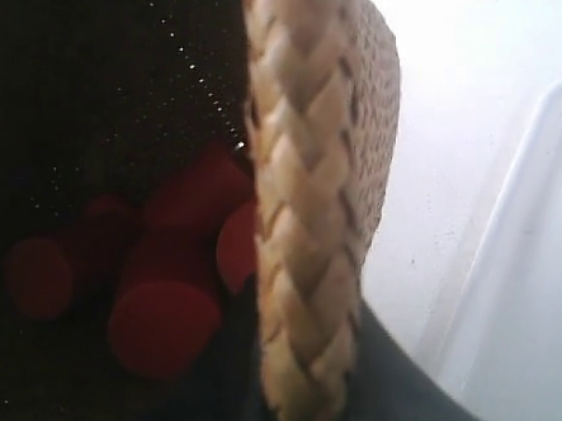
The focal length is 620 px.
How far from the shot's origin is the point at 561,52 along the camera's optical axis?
40.7cm

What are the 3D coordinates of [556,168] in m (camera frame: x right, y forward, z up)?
(0.166, 0.376, 0.026)

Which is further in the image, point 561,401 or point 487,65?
point 487,65

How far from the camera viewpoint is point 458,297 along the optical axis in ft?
1.175

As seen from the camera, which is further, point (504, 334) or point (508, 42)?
point (508, 42)

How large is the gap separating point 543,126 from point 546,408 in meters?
0.168

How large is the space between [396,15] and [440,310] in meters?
0.220

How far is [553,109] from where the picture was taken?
1.284 ft

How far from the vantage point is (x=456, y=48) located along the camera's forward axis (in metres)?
0.427

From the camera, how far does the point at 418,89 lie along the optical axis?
421mm

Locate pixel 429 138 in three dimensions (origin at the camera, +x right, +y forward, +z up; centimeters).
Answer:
(9.7, 40.3, 4.7)

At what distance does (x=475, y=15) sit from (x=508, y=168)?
0.123 meters

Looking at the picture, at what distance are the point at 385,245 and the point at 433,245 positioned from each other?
28mm

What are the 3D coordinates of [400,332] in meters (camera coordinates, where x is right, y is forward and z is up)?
(0.067, 0.357, -0.068)

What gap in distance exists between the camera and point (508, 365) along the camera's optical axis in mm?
338

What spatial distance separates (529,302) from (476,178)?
0.081m

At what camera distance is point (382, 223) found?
38.6cm

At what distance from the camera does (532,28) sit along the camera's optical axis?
41.9 centimetres

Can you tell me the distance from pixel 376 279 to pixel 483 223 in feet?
0.237

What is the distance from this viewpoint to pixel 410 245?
0.377m

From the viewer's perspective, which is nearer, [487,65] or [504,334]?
[504,334]
